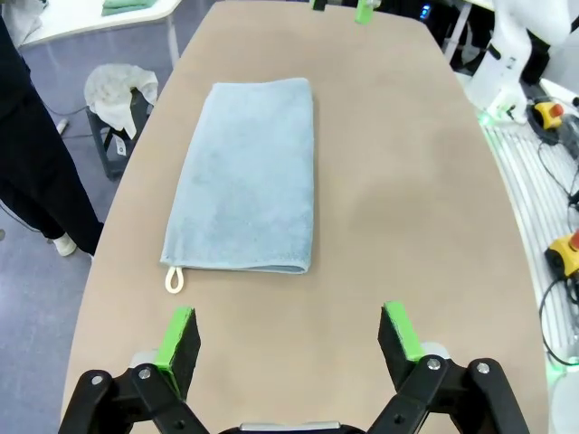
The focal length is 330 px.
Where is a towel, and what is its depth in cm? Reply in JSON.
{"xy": [245, 176], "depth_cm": 43.5}
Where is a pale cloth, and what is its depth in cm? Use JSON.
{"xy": [118, 90], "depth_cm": 117.3}
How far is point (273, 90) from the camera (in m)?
0.535
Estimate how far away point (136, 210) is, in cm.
40.5
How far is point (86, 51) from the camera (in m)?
2.201
